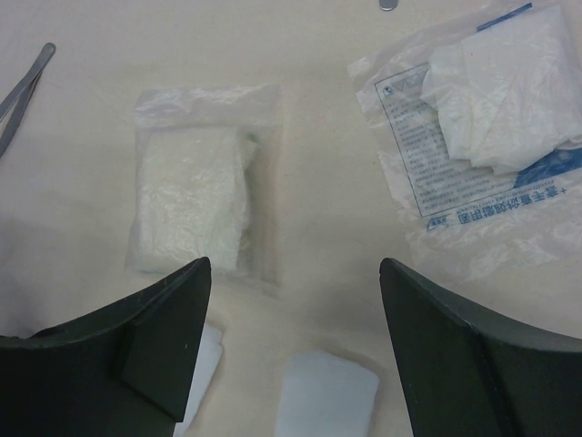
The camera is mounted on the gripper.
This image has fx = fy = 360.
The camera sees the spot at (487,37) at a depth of 17.0 centimeters.
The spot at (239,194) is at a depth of 20.0 centimeters.
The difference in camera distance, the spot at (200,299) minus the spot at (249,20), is -8.7 centimeters.
